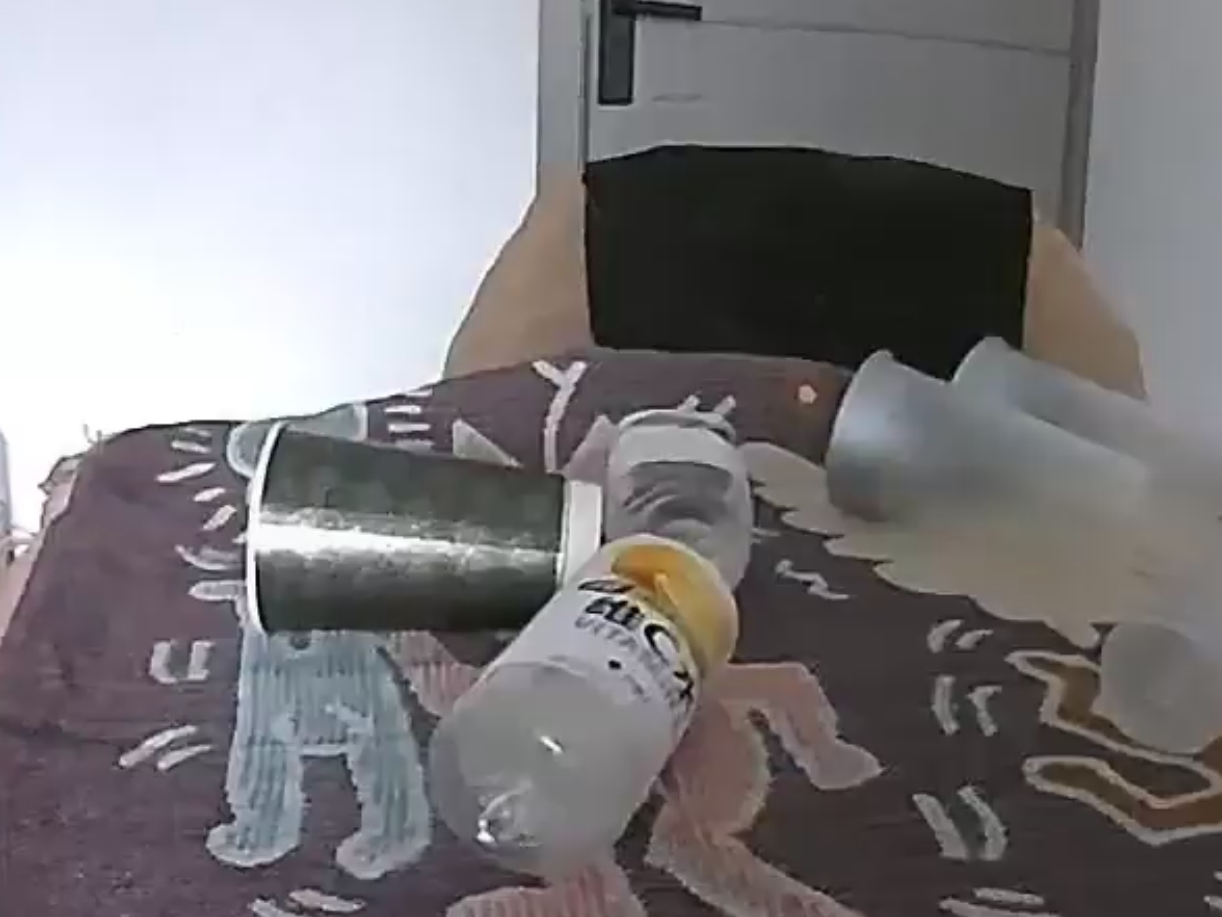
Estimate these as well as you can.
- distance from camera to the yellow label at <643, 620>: 40.2 cm
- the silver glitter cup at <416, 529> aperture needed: 6.8 cm
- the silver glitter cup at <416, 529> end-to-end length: 13.6 cm
